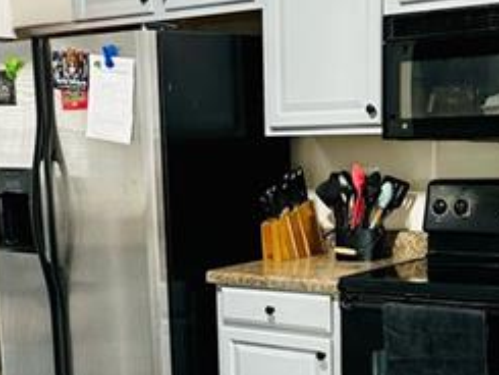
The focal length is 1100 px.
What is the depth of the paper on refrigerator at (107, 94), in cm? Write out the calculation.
Edge pixels: (116, 55), (112, 144)
True span ≈ 29.4 cm
Span in the image = √((116 - 112)² + (144 - 55)²) = 89 px
Distance from the camera = focal length × true span / span in the image = 1100 × 29.4 / 89 = 363.4 cm
